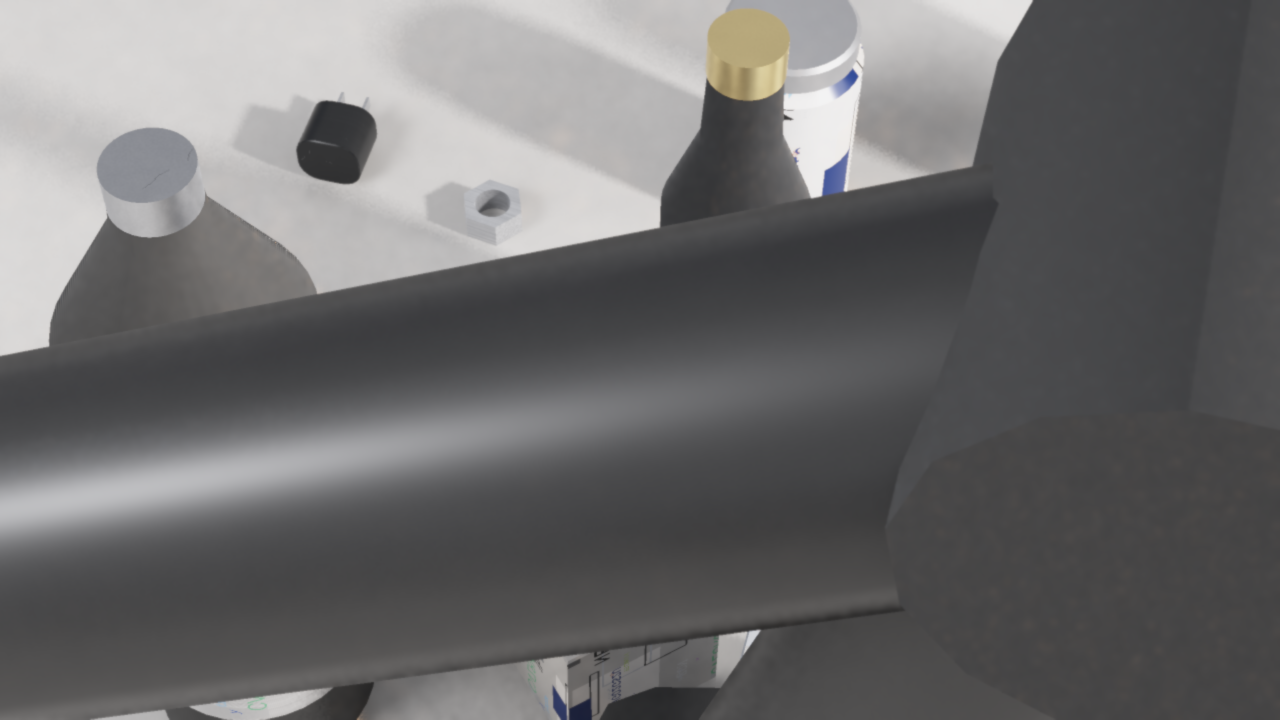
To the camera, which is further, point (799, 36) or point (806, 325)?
point (799, 36)

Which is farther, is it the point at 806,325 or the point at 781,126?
the point at 781,126

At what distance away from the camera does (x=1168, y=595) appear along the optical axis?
399 mm

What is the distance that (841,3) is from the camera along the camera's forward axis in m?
1.011

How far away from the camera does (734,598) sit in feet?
1.436

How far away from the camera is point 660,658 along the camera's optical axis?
898 millimetres

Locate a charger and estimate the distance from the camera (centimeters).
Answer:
[337,141], 107.1 centimeters

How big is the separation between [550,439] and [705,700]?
0.981 feet

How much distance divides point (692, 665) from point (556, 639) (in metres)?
0.468

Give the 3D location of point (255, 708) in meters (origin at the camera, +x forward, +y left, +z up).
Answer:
(0.873, 0.146, -0.132)

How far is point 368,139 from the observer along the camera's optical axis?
1.085 m

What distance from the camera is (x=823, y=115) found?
1.008m

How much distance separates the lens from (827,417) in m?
0.414

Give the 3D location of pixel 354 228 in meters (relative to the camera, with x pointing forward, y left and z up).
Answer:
(1.077, 0.133, 0.061)

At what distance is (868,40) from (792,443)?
29.99 inches

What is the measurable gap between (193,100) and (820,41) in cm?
32.2

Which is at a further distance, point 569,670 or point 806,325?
point 569,670

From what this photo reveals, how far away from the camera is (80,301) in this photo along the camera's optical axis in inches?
28.46
